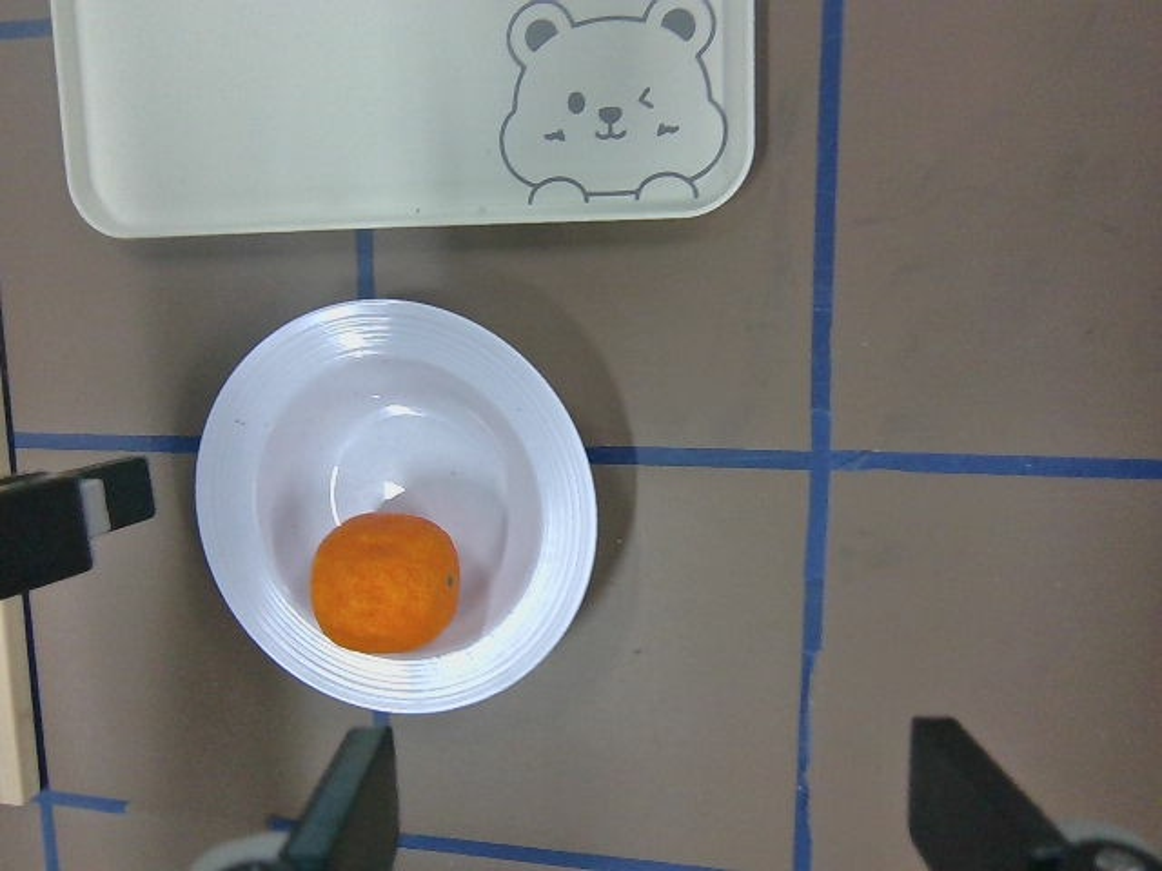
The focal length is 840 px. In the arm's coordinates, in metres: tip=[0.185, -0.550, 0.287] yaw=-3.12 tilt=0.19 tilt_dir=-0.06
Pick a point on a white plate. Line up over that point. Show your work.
White plate: pixel (373, 403)
Where the gripper would land: (714, 501)
Offset right in the picture: about -0.184 m
Offset up in the picture: about 0.055 m
Picture right, in the arm's axes = (cos(yaw), sin(yaw)) = (cos(-3.12), sin(-3.12)) = (-1.000, -0.022)
Picture up, in the arm's axes = (-sin(yaw), cos(yaw)) = (0.022, -1.000)
Move = offset right * picture right + offset up * picture up = -0.184 * (-1.000, -0.022) + 0.055 * (0.022, -1.000) = (0.185, -0.051) m
Goal = tip + move = (0.185, -0.550) + (0.185, -0.051) = (0.370, -0.601) m
Length of the move = sqrt(0.185^2 + (-0.051)^2) = 0.192 m
Already lined up (within 0.02 m)? 0.192 >= 0.02, so no
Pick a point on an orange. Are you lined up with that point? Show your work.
Orange: pixel (385, 572)
Where the gripper would land: (714, 501)
Offset right in the picture: about -0.158 m
Offset up in the picture: about -0.027 m
Picture right, in the arm's axes = (cos(yaw), sin(yaw)) = (cos(-3.12), sin(-3.12)) = (-1.000, -0.022)
Picture up, in the arm's axes = (-sin(yaw), cos(yaw)) = (0.022, -1.000)
Move = offset right * picture right + offset up * picture up = -0.158 * (-1.000, -0.022) + (-0.027) * (0.022, -1.000) = (0.157, 0.030) m
Goal = tip + move = (0.185, -0.550) + (0.157, 0.030) = (0.342, -0.520) m
Length of the move = sqrt(0.157^2 + 0.030^2) = 0.160 m
Lined up (within 0.02 m)? 0.160 >= 0.02, so no
